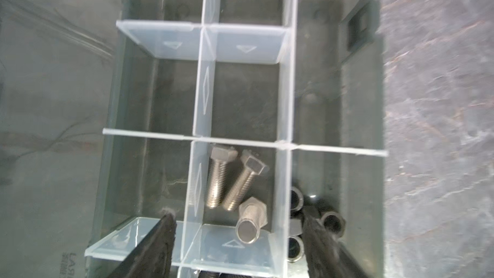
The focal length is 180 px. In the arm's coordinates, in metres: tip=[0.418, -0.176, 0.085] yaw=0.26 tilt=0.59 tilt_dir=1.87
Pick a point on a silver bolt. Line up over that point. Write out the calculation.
Silver bolt: at (255, 167)
Spot straight below the gripper: (239, 192)
Gap right in the image ~ 0.014 m
Gap up in the image ~ 0.020 m
Image right, in the arm's axes = (cos(yaw), sin(yaw)) = (cos(0.26), sin(0.26)) = (0.966, 0.257)
Image up, in the arm's axes = (-sin(yaw), cos(yaw)) = (-0.257, 0.966)
Move = gap right * image right + gap up * image up = 0.014 * (0.966, 0.257) + 0.020 * (-0.257, 0.966) = (0.008, 0.023) m
Target = tip + move = (0.418, -0.176) + (0.008, 0.023) = (0.426, -0.153) m
Length of the move = sqrt(0.008**2 + 0.023**2) = 0.024 m
Lined up already (within 0.02 m)? 0.024 >= 0.02, so no
